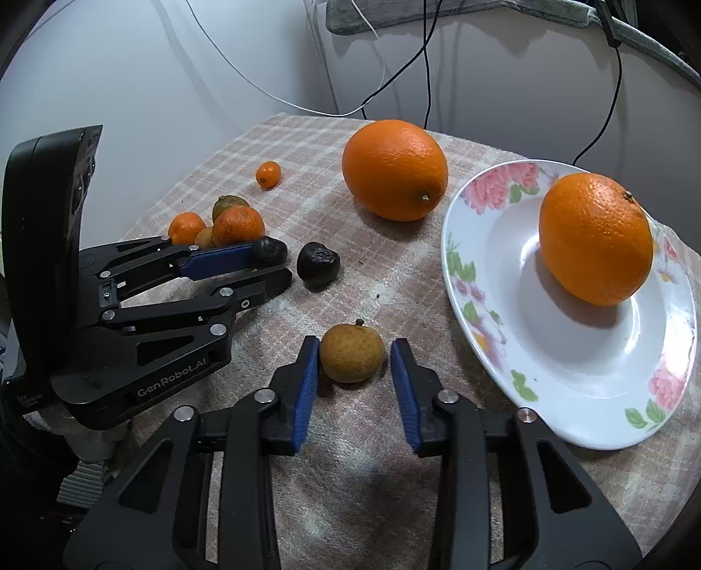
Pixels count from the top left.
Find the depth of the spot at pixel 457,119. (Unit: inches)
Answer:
14.2 inches
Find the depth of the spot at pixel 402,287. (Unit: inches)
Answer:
5.8 inches
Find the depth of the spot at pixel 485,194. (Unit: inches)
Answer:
5.5 inches
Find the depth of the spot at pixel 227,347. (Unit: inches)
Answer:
4.0 inches
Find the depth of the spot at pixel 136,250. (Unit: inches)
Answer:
5.1 inches
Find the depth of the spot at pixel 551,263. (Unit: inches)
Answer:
4.3 inches
